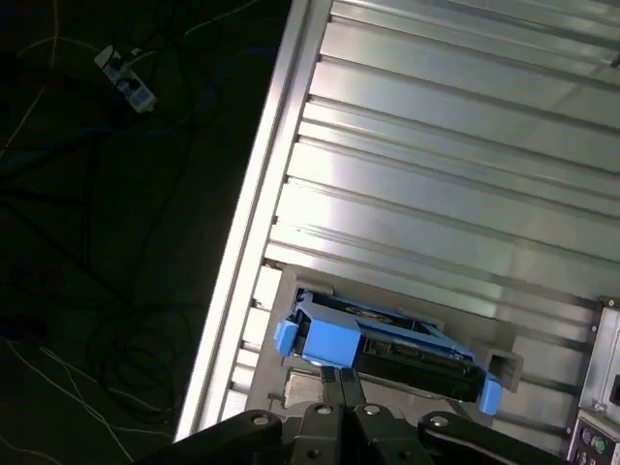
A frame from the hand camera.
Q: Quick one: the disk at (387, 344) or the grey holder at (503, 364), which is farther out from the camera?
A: the grey holder
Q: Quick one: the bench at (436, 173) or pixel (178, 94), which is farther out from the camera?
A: pixel (178, 94)
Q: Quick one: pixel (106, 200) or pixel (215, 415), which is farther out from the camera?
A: pixel (106, 200)
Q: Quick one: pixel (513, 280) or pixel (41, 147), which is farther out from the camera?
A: pixel (41, 147)
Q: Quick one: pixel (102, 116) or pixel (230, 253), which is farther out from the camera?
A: pixel (102, 116)
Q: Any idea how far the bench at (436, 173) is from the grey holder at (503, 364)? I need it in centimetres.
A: 17.5 centimeters
